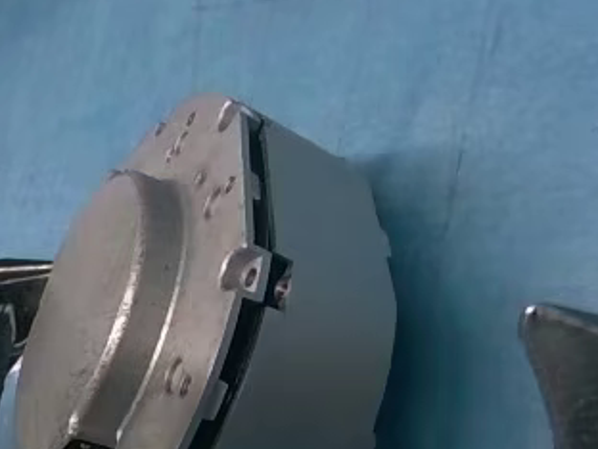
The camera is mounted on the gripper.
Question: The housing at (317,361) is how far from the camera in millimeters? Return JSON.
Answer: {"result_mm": 103}

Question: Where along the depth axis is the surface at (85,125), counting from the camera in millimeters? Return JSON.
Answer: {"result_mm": 281}

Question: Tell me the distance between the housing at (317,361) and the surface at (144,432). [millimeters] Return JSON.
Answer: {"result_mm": 25}

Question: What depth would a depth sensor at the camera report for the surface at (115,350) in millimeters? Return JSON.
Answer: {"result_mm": 105}

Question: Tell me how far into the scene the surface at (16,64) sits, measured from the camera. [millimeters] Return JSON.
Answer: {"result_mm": 376}

